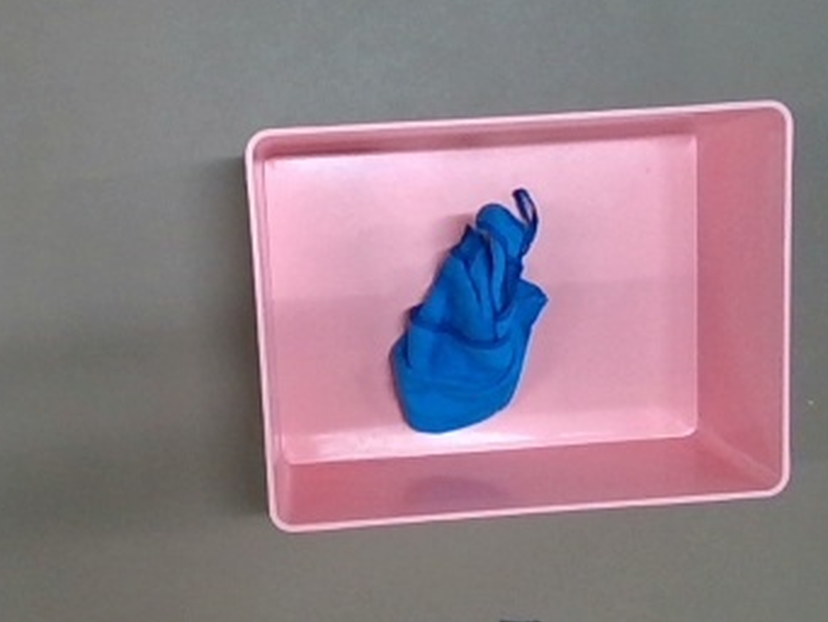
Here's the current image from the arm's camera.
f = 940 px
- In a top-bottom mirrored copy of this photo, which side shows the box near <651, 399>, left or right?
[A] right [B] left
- A
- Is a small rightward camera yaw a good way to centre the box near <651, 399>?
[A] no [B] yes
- B
